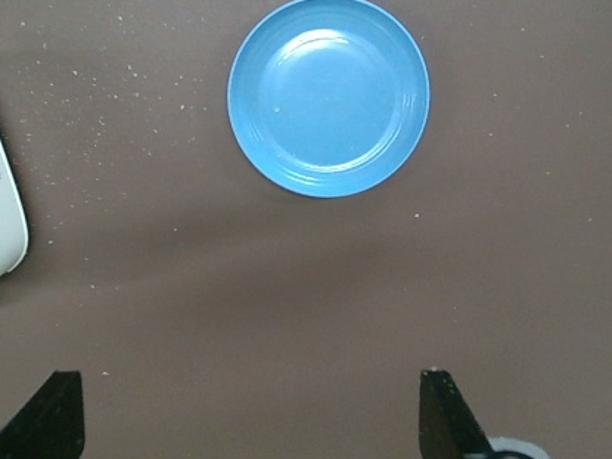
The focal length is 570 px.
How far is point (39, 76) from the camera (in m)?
0.566
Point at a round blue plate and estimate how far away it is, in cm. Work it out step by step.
Position in the image: (329, 95)
Edge pixels: (226, 96), (429, 96)
Span in pixels = 429 - 226 = 203 px
Real span ≈ 19.9 cm
Distance from the camera = focal length × real span / span in pixels = 570 × 19.9 / 203 = 55.9 cm
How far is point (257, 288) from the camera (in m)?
0.615
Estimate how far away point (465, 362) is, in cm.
64.0
